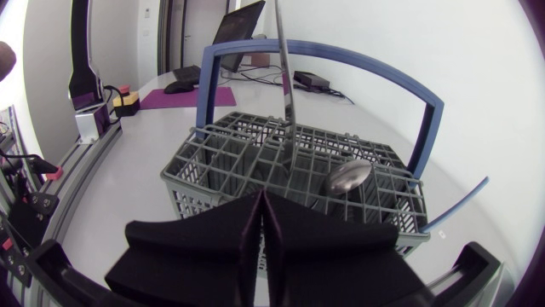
In the comparison between pixel (325, 61) and pixel (209, 19), the closer to the camera is pixel (325, 61).
Of pixel (412, 182) and pixel (272, 68), the one farther from the camera is pixel (272, 68).
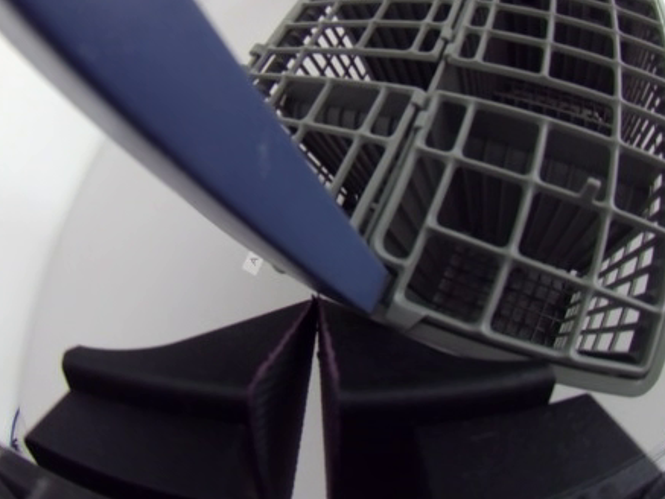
In the comparison between pixel (225, 3) and pixel (264, 338), the closer to the camera is pixel (264, 338).
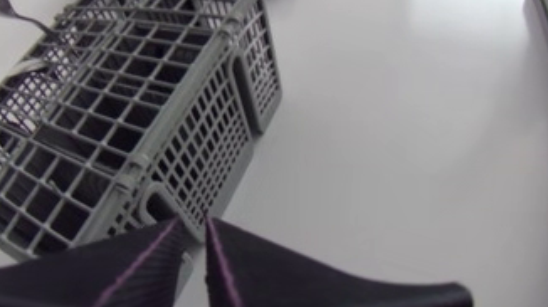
In the comparison between pixel (167, 232) and pixel (168, 108), the closer to the camera is pixel (167, 232).
